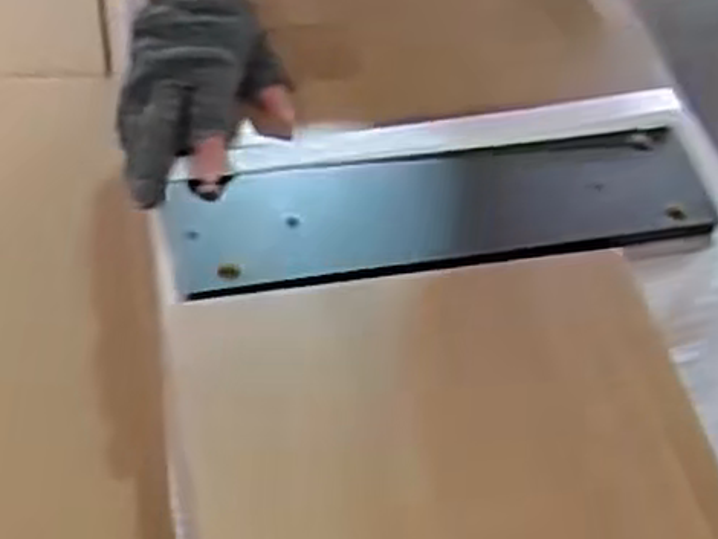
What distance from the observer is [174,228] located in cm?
70.4

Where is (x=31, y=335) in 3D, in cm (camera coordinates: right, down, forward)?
(-23.3, 4.7, 77.8)

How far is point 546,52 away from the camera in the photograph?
822mm

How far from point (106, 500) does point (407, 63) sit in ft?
1.220

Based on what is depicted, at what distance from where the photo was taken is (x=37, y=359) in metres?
0.767

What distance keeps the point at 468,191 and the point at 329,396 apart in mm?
198

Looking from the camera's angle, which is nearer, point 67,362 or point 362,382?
point 362,382

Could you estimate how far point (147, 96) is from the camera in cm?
72.2

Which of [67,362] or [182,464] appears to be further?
[67,362]

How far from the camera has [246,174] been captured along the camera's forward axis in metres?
0.726

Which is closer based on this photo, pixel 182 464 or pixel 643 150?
pixel 182 464

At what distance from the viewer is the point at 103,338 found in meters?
0.785

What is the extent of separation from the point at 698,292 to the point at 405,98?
244 mm

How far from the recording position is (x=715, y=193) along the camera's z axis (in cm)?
78.7

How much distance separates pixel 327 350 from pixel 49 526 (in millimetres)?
225

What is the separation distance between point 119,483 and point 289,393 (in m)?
0.166

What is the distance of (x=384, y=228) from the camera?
71.8 cm

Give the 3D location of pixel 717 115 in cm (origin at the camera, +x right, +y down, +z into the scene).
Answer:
(28.3, -12.2, 87.7)

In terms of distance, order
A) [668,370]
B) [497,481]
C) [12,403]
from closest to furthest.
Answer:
[497,481] → [668,370] → [12,403]

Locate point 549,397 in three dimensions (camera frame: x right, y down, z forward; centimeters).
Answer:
(11.0, 7.4, 63.3)

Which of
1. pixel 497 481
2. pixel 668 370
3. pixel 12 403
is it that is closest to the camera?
pixel 497 481

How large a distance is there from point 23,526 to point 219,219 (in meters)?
0.235

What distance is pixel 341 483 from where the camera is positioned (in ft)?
1.960
